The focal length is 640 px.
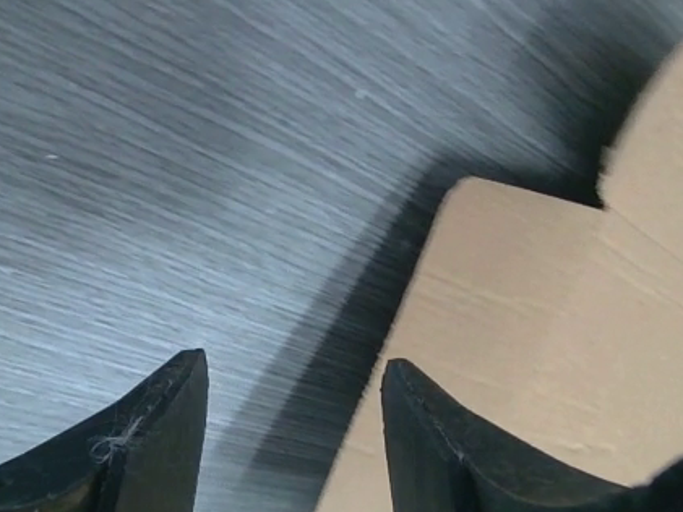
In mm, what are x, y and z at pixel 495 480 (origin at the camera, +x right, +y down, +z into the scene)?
(18, 26, 75)

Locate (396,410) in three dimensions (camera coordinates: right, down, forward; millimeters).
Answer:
(11, 30, 124)

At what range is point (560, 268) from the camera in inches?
8.65

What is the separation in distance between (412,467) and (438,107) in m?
0.134

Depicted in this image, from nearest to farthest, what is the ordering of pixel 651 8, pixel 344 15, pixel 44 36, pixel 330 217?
1. pixel 44 36
2. pixel 344 15
3. pixel 330 217
4. pixel 651 8

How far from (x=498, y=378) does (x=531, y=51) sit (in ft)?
0.358

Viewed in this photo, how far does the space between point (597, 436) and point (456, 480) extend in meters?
0.203

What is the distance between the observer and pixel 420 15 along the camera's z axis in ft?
0.639

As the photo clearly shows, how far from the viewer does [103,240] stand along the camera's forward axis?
0.178 m

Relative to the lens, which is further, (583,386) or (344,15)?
(583,386)

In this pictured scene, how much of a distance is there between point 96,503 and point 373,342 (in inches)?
6.66

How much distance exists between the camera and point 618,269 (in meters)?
0.235

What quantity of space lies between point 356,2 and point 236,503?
0.178m

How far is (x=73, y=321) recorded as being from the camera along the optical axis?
182 mm

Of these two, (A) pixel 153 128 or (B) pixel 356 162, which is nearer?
(A) pixel 153 128

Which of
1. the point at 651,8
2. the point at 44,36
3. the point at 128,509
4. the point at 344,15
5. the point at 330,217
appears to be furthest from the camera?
the point at 651,8

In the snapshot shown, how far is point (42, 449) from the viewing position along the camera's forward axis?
86 millimetres

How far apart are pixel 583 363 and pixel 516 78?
105 millimetres

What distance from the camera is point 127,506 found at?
8.0cm

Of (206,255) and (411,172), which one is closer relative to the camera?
(206,255)

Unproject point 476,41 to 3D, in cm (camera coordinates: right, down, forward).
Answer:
(4.2, -6.7, 20.6)

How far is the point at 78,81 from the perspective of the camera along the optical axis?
161 millimetres

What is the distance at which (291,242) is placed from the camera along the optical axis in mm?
204
